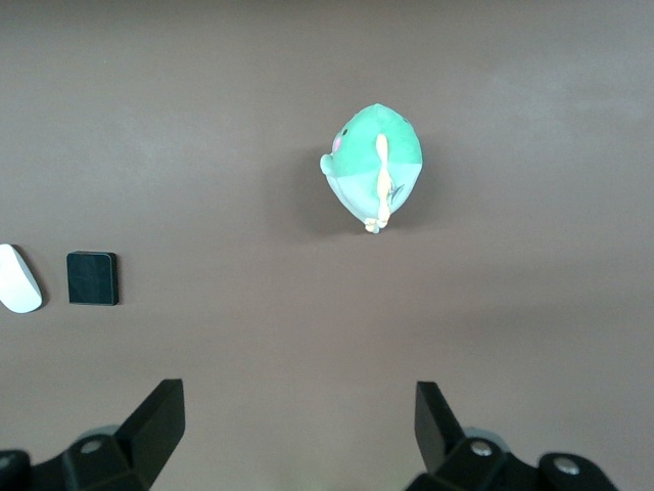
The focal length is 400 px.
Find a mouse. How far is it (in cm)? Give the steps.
Position in the image: (21, 297)
Endpoints: (20, 256), (20, 312)
Size in pixels = 312 - 256 = 56 px
True size: about 9.2 cm
Depth = focal length * true size / size in pixels = 400 * 9.2 / 56 = 65.7 cm
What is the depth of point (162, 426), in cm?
13.2
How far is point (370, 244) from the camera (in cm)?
61.8
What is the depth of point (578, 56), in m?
0.574
